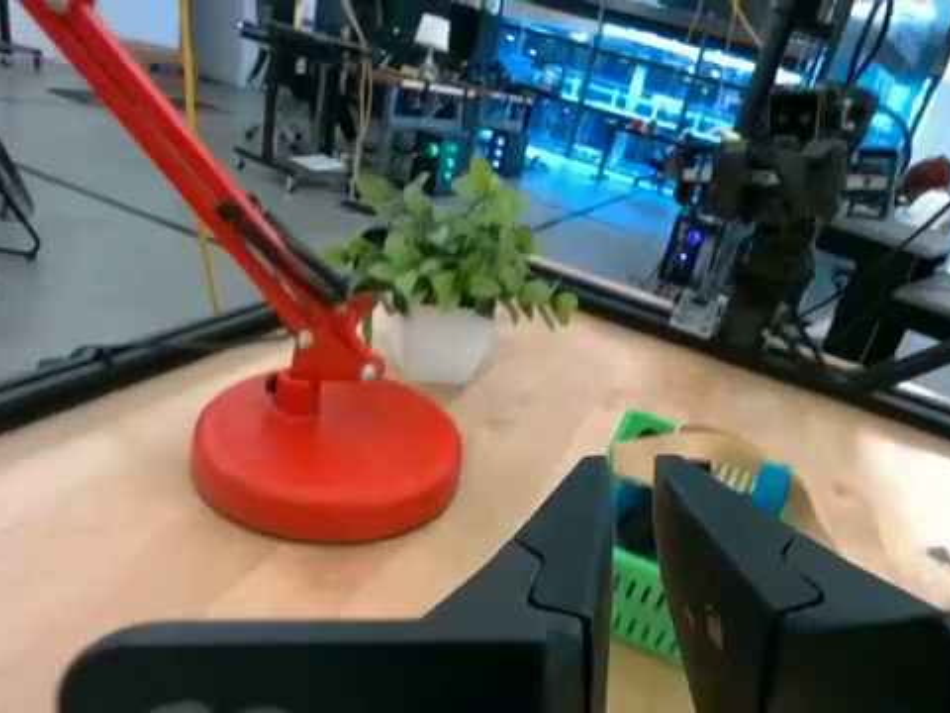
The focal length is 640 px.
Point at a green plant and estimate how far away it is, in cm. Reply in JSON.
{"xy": [450, 264], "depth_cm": 43.0}
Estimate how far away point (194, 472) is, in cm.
32.3
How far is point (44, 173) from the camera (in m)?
3.281
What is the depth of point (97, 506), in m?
0.297
